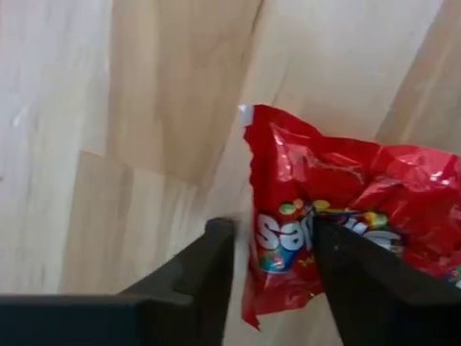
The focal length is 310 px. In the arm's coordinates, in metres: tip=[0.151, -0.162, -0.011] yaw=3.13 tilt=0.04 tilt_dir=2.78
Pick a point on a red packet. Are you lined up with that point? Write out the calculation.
Red packet: at (386, 188)
Where the gripper would land: (276, 230)
Offset right in the image ≈ 0.031 m
Offset up in the image ≈ 0.021 m
Image right, in the arm's axes = (cos(yaw), sin(yaw)) = (cos(3.13), sin(3.13)) = (-1.000, 0.012)
Image up, in the arm's axes = (-sin(yaw), cos(yaw)) = (-0.012, -1.000)
Move = offset right × image right + offset up × image up = 0.031 × (-1.000, 0.012) + 0.021 × (-0.012, -1.000) = (-0.031, -0.021) m
Target = tip + move = (0.151, -0.162) + (-0.031, -0.021) = (0.120, -0.183) m
Distance to move = √((-0.031)² + (-0.021)²) = 0.037 m
Lined up (within 0.02 m)? 0.037 ≥ 0.02, so no
